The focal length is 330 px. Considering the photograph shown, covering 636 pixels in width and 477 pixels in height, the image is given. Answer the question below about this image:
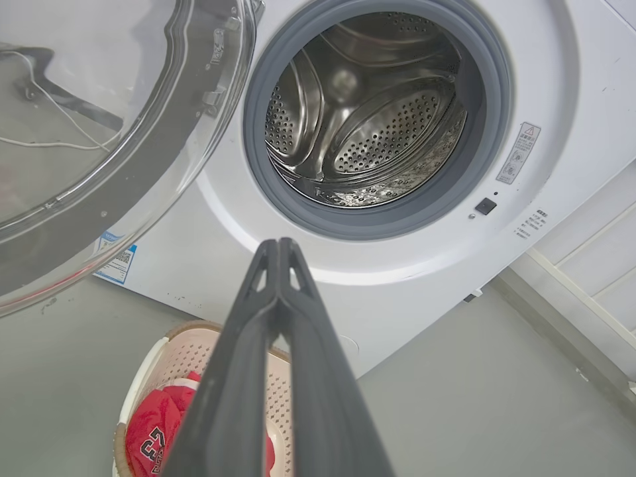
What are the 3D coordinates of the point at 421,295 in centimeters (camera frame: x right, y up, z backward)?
(17.9, -9.8, -58.9)

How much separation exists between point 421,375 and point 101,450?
0.784 metres

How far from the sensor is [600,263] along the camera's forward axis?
1638 mm

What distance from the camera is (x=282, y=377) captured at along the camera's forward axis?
520 millimetres

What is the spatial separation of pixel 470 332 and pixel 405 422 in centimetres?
61.4

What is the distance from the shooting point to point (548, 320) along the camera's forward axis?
1.811 m

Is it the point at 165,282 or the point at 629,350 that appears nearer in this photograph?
the point at 165,282

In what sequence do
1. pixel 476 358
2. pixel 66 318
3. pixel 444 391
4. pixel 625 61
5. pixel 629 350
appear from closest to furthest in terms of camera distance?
pixel 625 61 < pixel 66 318 < pixel 444 391 < pixel 476 358 < pixel 629 350

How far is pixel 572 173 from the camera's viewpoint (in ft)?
1.504

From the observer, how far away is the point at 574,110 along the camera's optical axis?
1.354ft

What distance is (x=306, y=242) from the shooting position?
0.537 meters

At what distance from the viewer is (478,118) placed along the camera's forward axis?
44.7cm

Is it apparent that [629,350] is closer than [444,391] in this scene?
No

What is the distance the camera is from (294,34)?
37.3 cm

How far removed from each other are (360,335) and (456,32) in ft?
1.694

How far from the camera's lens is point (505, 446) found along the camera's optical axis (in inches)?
35.85

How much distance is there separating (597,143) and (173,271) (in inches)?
25.62

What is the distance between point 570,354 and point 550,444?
783 millimetres

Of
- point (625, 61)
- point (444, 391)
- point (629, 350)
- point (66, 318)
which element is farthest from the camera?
point (629, 350)

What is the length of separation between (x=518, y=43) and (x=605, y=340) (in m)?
1.828

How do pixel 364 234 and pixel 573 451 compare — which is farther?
pixel 573 451

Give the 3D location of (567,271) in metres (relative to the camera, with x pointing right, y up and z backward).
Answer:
(1.262, -0.166, -1.748)

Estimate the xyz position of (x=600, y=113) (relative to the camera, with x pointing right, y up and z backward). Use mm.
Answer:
(347, 154, -414)
